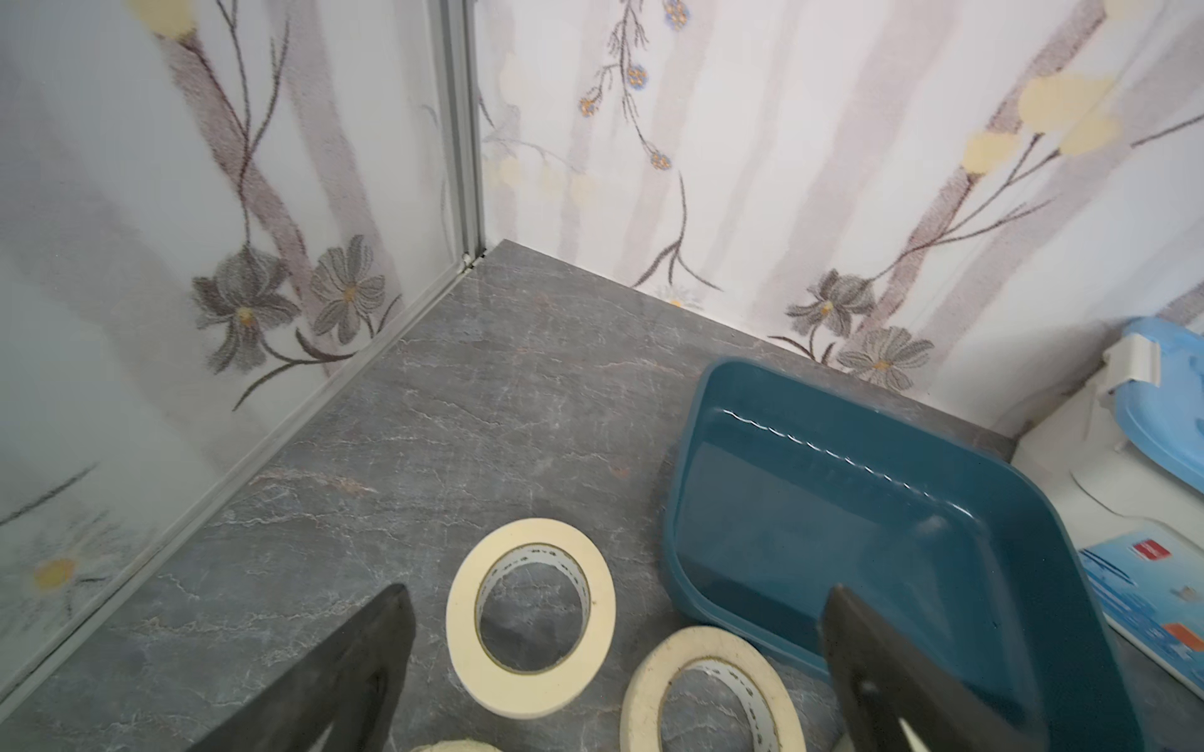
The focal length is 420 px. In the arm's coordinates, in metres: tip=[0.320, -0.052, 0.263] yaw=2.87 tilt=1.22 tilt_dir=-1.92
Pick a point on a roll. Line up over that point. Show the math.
Roll: at (512, 693)
Where the gripper would land: (535, 720)
Offset right in the picture: about -0.017 m
Offset up in the picture: about 0.012 m
Picture right, in the arm's axes = (cos(yaw), sin(yaw)) = (cos(2.87), sin(2.87)) = (-0.963, 0.268)
Picture up, in the arm's axes = (-sin(yaw), cos(yaw)) = (-0.268, -0.963)
Move = offset right * picture right + offset up * picture up = -0.017 * (-0.963, 0.268) + 0.012 * (-0.268, -0.963) = (0.013, -0.016) m
Goal = tip + move = (0.320, -0.052) + (0.013, -0.016) = (0.333, -0.068) m
Length of the move = sqrt(0.013^2 + (-0.016)^2) = 0.021 m
Lined up before the move (within 0.02 m)? 0.021 >= 0.02, so no
